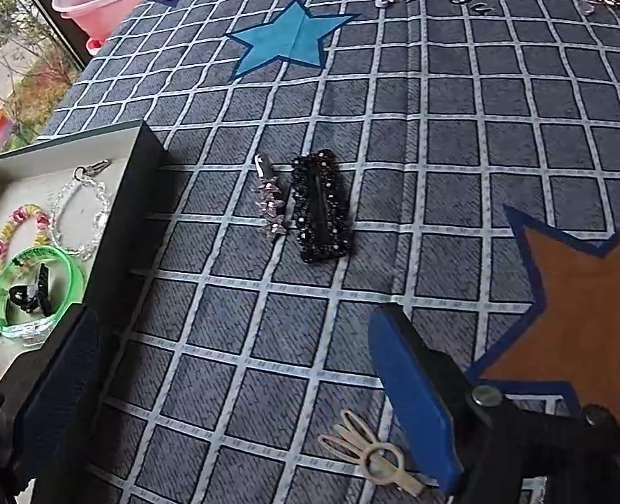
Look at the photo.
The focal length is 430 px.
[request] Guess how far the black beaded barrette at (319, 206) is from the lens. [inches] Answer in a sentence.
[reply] The camera is separated from the black beaded barrette at (319, 206) by 9.8 inches.
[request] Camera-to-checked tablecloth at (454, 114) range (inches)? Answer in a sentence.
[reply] The checked tablecloth at (454, 114) lies at roughly 10.4 inches from the camera.
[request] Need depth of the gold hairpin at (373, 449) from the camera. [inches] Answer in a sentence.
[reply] The gold hairpin at (373, 449) lies at roughly 7.0 inches from the camera.
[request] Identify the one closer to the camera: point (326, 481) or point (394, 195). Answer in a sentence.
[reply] In this photo, of point (326, 481) and point (394, 195), the one closer to the camera is point (326, 481).
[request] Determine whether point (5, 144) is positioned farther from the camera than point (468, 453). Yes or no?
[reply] yes
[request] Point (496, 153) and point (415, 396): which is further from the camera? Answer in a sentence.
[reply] Depth comparison of point (496, 153) and point (415, 396): the farther is point (496, 153).
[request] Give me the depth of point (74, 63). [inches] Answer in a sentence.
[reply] In this image, the depth of point (74, 63) is roughly 44.7 inches.
